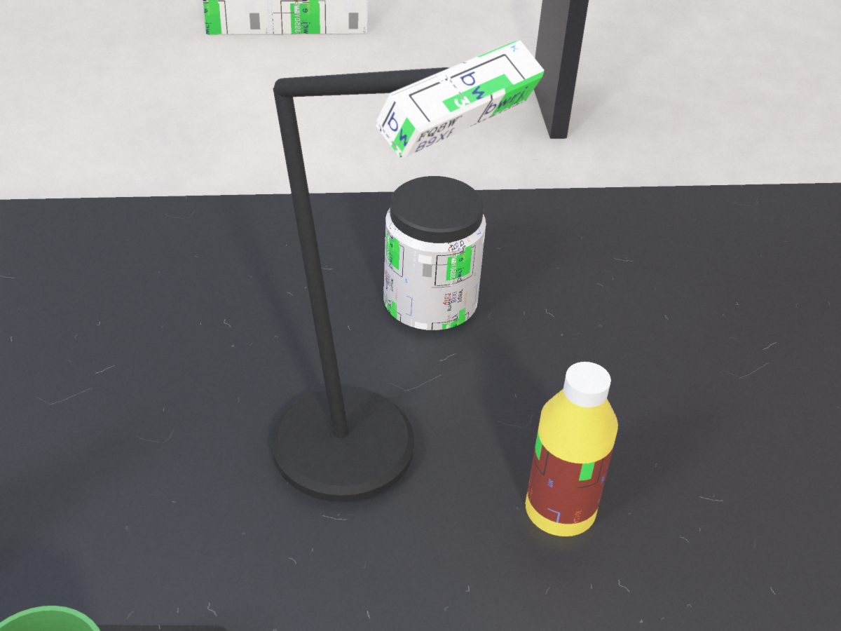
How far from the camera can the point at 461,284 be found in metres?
0.925

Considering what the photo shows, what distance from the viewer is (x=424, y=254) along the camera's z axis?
895mm

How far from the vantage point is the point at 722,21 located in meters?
2.774

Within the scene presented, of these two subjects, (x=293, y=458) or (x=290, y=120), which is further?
(x=293, y=458)

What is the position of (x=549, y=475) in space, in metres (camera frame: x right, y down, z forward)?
(0.091, 0.113, 0.765)

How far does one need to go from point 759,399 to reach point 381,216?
15.81 inches

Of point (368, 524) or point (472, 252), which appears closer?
point (368, 524)

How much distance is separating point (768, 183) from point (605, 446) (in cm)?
165.7

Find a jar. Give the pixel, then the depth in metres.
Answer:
(433,252), 0.892 metres

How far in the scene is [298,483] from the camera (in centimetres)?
81.0

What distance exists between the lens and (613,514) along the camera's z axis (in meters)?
0.818

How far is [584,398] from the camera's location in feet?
2.359

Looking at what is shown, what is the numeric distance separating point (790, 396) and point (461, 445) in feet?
0.949

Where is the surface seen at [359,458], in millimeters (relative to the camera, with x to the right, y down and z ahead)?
(-46, 109, 824)

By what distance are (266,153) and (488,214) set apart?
1.240 metres

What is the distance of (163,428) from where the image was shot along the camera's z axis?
0.862 meters

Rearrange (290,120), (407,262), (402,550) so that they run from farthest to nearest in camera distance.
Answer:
(407,262) → (402,550) → (290,120)

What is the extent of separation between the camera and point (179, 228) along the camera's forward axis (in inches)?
41.35
